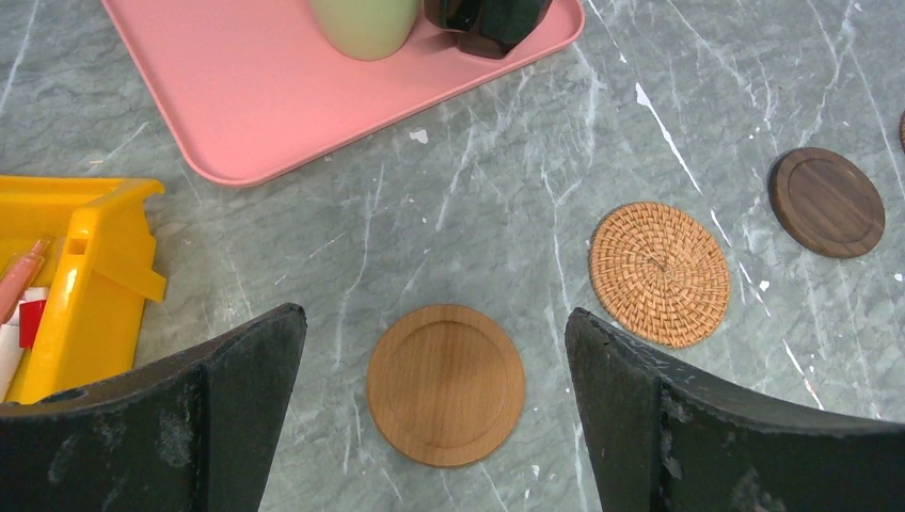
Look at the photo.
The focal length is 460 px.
1. Work out how far the gripper fingertips are from the yellow bin seen at [85, 277].
149 millimetres
